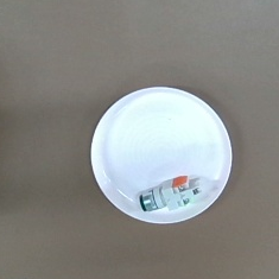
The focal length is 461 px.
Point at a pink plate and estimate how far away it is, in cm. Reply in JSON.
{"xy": [158, 137], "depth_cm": 61.2}
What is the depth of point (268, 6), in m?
0.581
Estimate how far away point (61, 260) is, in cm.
65.5
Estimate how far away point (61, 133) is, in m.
0.620
